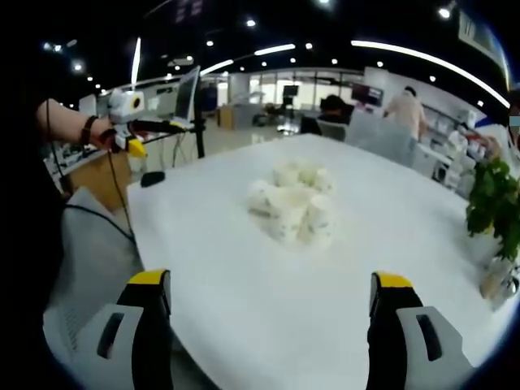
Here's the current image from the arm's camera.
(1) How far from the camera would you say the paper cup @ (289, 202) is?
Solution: 299 millimetres
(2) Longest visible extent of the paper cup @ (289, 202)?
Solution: 102 millimetres
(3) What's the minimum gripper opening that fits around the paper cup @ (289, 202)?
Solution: 58 millimetres
